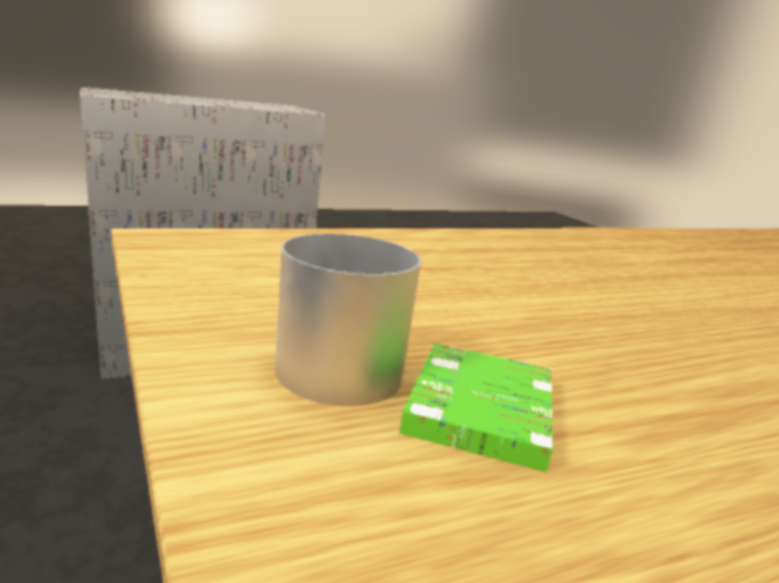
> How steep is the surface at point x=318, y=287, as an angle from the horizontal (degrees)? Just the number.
90
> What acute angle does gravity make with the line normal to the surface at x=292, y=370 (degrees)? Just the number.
89
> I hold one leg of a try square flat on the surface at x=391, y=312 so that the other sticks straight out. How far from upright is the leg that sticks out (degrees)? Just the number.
90
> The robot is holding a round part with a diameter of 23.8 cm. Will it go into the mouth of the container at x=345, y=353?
Nope
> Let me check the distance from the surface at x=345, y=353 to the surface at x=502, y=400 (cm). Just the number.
12.9
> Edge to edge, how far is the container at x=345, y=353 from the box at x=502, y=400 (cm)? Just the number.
1.5
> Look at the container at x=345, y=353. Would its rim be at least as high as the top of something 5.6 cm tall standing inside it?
Yep
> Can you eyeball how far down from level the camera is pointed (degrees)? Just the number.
19
